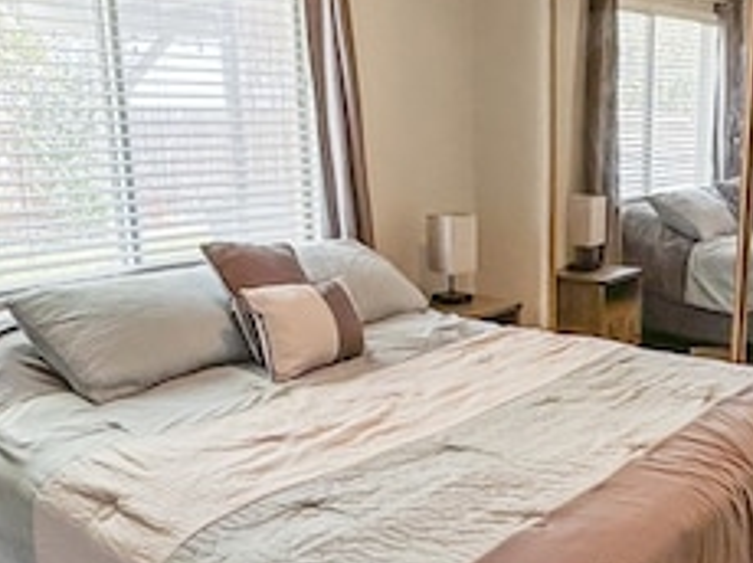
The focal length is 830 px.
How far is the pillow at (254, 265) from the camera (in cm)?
262.3
